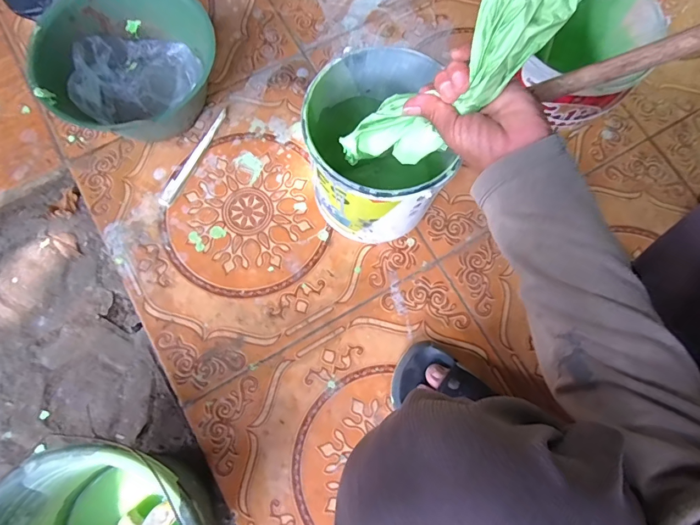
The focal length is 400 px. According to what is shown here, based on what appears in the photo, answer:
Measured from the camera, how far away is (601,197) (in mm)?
618

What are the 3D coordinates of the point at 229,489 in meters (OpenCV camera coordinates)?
(-0.153, 0.287, 0.513)

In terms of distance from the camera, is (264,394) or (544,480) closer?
(544,480)

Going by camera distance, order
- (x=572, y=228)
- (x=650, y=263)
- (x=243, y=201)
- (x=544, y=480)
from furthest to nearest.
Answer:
(x=243, y=201) → (x=650, y=263) → (x=572, y=228) → (x=544, y=480)

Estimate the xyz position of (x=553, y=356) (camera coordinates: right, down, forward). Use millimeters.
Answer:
(147, 68, 292)

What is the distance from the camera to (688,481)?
222 mm

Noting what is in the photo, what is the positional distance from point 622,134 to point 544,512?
0.70m

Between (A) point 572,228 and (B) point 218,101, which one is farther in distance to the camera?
(B) point 218,101

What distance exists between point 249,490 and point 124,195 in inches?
17.66

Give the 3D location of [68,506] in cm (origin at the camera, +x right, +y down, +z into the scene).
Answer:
(-34.0, 29.5, 48.9)

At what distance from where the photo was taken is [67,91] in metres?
0.56

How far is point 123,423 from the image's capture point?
0.55 m

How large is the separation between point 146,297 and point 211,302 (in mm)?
90

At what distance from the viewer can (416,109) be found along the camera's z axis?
36.7cm

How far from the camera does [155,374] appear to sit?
567mm

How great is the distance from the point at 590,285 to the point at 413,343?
0.992 ft

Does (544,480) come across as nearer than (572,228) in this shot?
Yes

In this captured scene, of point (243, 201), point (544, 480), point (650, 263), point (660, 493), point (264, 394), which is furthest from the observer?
point (243, 201)

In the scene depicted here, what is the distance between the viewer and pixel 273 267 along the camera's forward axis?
0.58m

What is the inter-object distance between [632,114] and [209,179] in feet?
2.21

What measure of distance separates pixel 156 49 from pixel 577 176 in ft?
2.11

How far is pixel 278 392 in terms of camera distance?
0.54m

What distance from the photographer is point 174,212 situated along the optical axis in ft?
1.94
